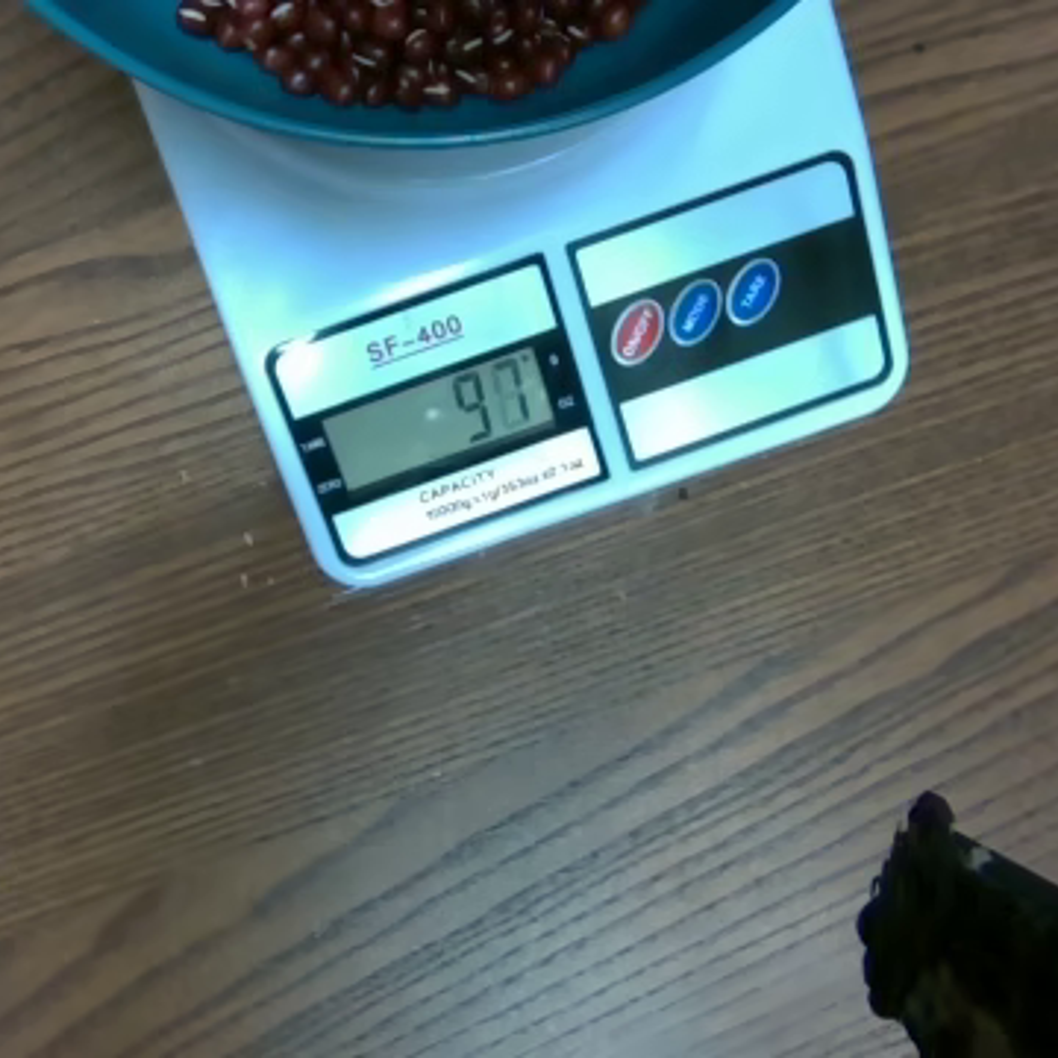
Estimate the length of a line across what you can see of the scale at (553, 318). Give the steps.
Actual size ≈ 15.1 cm
Opposite edges: (233, 342), (871, 168)
Apparent size = √((871 − 233)² + (342 − 168)²) = 661 px
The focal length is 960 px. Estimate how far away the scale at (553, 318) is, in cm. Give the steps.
Distance from the camera = focal length × actual size / apparent size = 960 × 15.1 / 661 = 21.9 cm
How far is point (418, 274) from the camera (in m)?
0.22
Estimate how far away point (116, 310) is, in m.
0.24
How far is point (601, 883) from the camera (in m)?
0.27
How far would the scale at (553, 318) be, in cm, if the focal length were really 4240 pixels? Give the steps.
Distance from the camera = focal length × actual size / apparent size = 4240 × 15.1 / 661 = 96.9 cm
